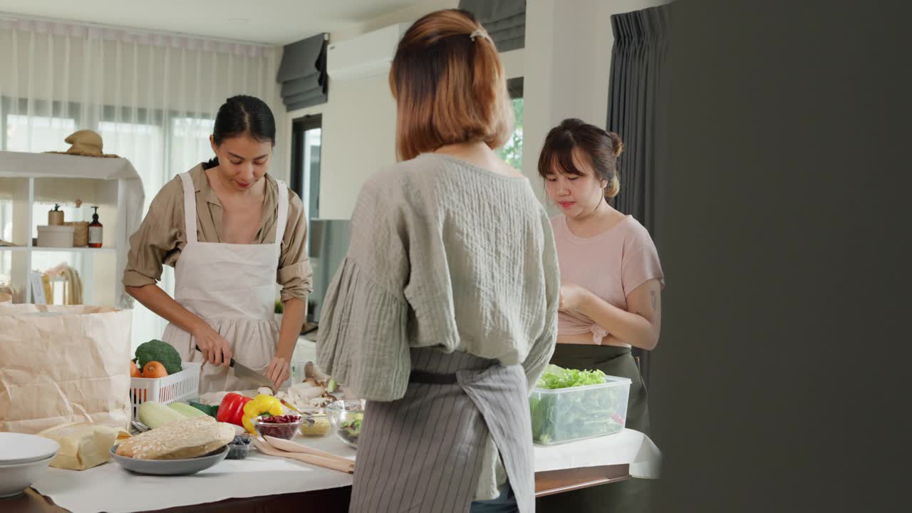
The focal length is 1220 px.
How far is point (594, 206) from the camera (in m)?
3.485
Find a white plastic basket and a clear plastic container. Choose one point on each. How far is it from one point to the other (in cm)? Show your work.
White plastic basket: pixel (166, 387), depth ≈ 292.8 cm
Clear plastic container: pixel (579, 411), depth ≈ 287.9 cm
Offset across the image ≈ 99.1 cm
Depth offset = 292.8 − 287.9 = 4.9 cm
Distance = √(offset across the image² + depth offset²) = √(99.1² + 4.9²) = 99.2 cm
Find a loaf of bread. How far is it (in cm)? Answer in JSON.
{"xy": [179, 440], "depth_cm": 246.0}
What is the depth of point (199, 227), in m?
3.645
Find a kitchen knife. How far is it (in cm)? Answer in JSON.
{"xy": [248, 373], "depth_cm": 366.8}
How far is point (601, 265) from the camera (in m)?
3.414
